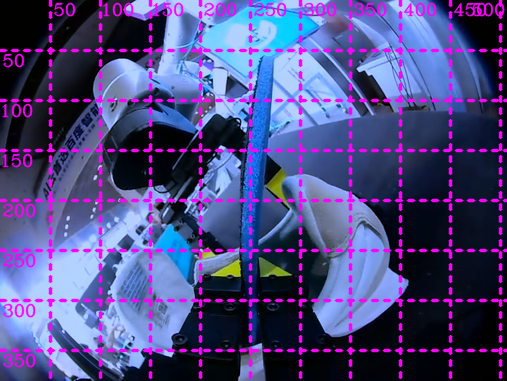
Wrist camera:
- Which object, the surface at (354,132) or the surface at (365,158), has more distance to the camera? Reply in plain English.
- The more distant is the surface at (354,132).
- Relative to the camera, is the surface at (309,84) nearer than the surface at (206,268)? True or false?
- false
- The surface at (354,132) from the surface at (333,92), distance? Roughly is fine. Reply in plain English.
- My estimate is 234 cm.
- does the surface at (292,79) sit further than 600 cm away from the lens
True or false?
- false
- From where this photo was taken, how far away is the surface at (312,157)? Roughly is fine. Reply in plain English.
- The camera is 37 cm from the surface at (312,157).
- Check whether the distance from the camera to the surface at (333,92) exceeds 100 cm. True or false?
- true
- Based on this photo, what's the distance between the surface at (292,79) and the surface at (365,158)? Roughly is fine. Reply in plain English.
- My estimate is 383 cm.
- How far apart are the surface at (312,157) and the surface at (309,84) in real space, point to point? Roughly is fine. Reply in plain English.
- My estimate is 221 cm.
